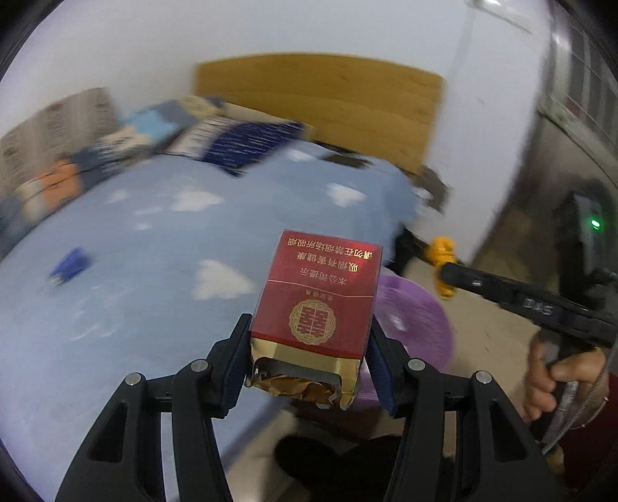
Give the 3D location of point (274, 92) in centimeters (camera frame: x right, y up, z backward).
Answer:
(-15.2, 73.2, -86.7)

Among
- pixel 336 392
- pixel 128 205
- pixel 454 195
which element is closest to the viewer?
pixel 336 392

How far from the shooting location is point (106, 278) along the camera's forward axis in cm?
32.7

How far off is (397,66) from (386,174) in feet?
1.397

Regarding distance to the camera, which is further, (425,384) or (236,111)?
(236,111)

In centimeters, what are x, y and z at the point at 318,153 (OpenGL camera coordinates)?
(3.5, 36.4, -77.9)

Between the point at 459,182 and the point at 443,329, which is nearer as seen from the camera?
the point at 443,329

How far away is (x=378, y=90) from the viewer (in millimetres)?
668

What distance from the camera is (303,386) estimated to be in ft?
0.290

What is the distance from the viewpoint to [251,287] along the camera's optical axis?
14.29 inches

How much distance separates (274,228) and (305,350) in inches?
15.88

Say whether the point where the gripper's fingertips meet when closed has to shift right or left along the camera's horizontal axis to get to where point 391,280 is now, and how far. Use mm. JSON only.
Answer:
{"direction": "right", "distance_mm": 150}

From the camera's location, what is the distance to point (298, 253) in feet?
0.395

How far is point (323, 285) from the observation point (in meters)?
0.111

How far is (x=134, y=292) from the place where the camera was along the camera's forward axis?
1.047 ft

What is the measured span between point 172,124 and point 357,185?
0.790 meters

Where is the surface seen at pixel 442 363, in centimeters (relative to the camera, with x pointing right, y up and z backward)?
(21.4, -16.9, -30.5)

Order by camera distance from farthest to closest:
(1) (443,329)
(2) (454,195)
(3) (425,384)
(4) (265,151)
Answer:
(2) (454,195)
(4) (265,151)
(1) (443,329)
(3) (425,384)

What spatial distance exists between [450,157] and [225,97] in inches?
44.11

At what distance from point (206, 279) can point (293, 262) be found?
0.958ft

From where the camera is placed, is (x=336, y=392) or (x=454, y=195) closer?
(x=336, y=392)

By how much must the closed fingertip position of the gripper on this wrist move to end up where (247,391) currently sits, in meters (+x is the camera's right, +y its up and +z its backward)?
(-0.077, -0.137, -0.131)

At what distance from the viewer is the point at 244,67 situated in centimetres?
85.5

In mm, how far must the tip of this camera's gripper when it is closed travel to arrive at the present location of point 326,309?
31

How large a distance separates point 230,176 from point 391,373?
0.704m

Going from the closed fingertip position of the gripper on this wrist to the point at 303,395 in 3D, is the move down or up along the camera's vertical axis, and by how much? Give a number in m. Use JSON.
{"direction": "down", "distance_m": 0.024}

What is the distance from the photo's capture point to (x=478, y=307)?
32.69 inches
